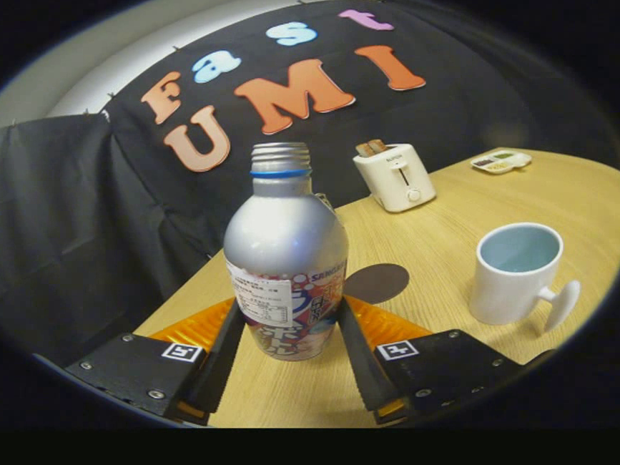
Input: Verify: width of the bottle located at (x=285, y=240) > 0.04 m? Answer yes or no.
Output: Yes
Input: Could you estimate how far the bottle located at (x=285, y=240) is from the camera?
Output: 3.8 in, roughly.
